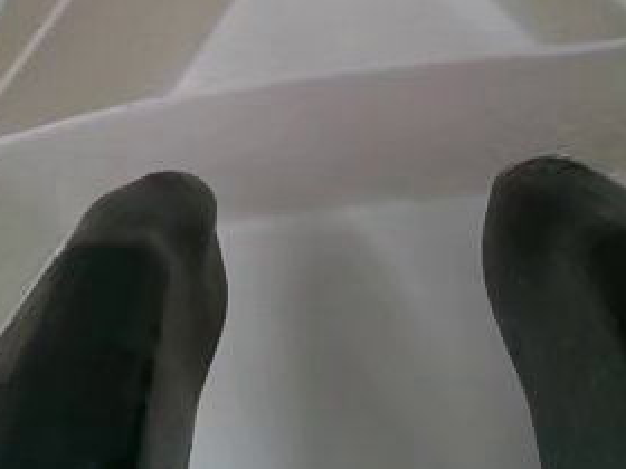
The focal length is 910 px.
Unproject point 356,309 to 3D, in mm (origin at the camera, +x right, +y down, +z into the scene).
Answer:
(6, 10, 126)

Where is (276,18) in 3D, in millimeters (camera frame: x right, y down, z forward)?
(-7, -39, 161)

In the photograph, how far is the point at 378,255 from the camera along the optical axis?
0.424 ft

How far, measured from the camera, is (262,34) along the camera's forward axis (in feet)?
0.53

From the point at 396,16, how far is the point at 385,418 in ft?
0.23

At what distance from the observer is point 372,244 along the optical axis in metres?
0.13

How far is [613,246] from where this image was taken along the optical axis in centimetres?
7.4

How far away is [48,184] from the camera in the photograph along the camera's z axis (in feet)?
0.46

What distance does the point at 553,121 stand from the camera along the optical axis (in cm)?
11.7

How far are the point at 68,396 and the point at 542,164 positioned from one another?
5.2cm

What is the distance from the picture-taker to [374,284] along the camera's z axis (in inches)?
5.00

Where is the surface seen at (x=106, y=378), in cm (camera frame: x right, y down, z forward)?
(-1.4, 1.0, 6.4)

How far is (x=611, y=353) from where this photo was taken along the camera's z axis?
69mm

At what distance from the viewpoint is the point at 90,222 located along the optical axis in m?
0.08
